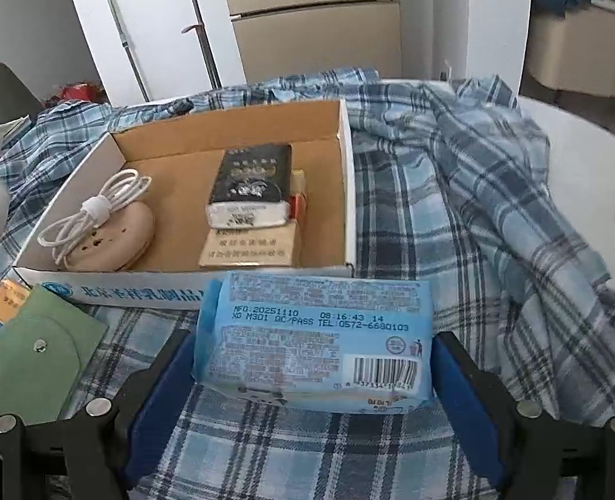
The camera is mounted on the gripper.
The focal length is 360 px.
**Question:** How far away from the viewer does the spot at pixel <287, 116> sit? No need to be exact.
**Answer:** I'd say 30 centimeters.

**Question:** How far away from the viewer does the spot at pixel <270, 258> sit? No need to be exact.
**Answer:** I'd say 20 centimeters.

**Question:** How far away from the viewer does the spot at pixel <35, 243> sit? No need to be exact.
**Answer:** I'd say 22 centimeters.

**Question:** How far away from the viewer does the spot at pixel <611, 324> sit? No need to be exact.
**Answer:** I'd say 12 centimeters.

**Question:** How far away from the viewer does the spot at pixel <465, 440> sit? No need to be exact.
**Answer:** I'd say 8 centimeters.

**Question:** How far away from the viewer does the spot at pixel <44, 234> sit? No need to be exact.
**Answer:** I'd say 21 centimeters.

